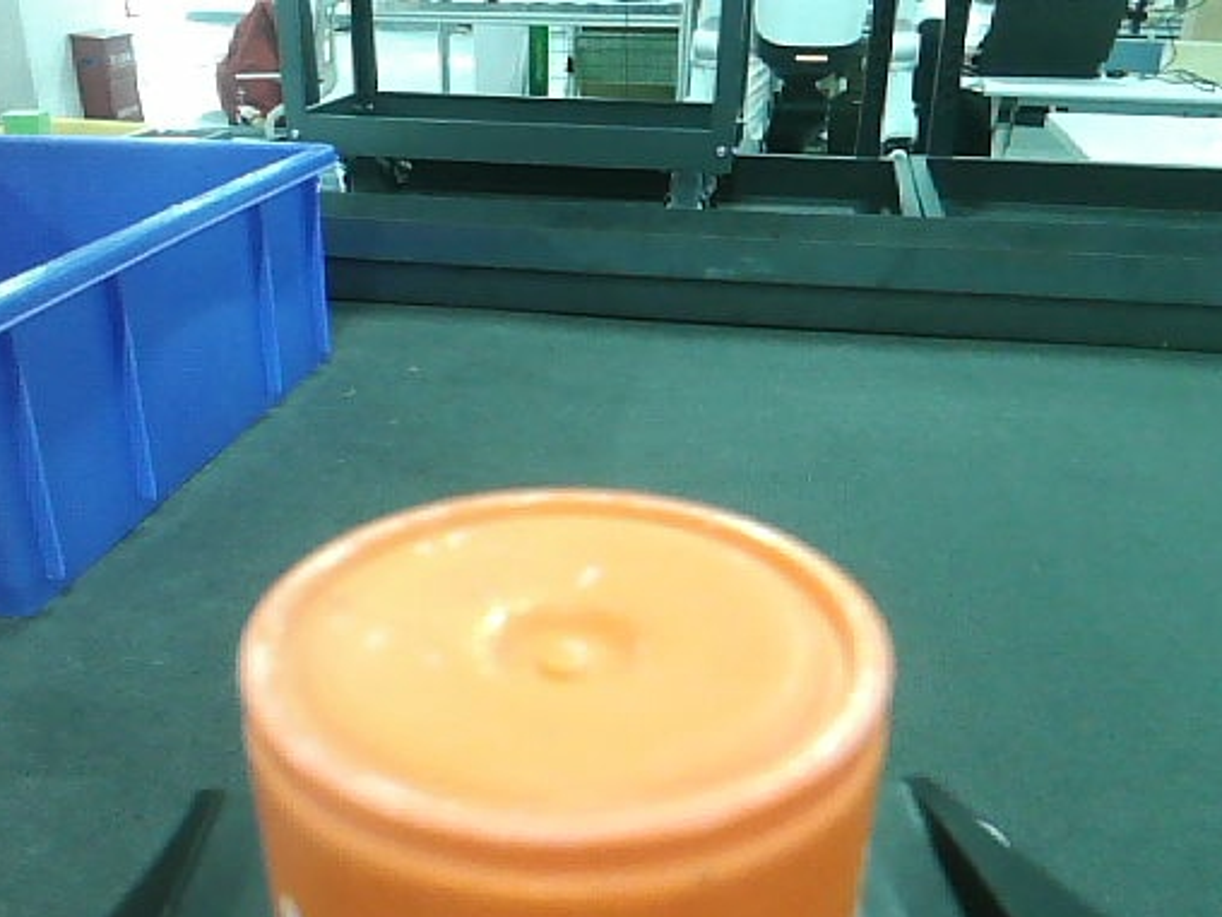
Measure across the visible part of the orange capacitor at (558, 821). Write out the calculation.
Real span: about 4.1 cm
Edge pixels: (258, 821), (871, 821)
Span in the image = 871 - 258 = 613 px
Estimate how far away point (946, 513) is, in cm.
72.7
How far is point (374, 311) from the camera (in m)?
1.10
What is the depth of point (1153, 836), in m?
0.47
